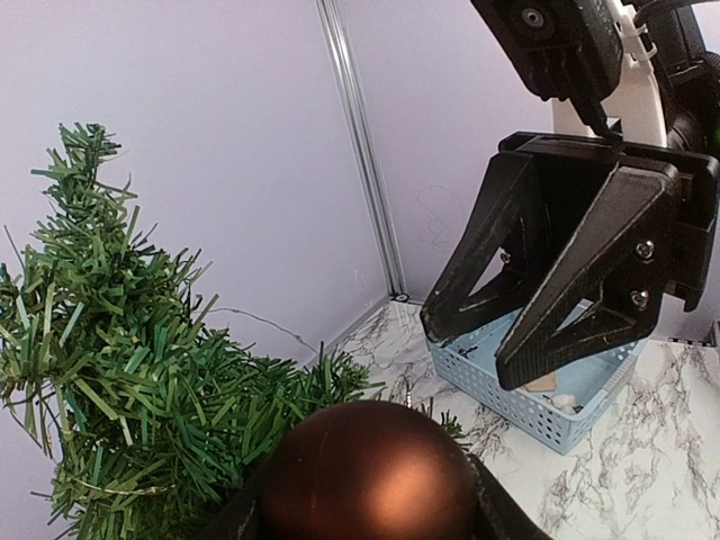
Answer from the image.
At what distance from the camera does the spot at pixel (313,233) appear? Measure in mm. Close to 741 millimetres.
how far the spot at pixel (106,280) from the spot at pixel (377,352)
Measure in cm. Best guess: 64.4 centimetres.
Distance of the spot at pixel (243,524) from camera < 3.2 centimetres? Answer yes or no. No
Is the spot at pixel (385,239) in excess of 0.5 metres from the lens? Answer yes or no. Yes
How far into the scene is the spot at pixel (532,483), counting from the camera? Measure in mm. 381 millimetres.
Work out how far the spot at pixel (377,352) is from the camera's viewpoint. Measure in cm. Estimated at 70.8 centimetres.
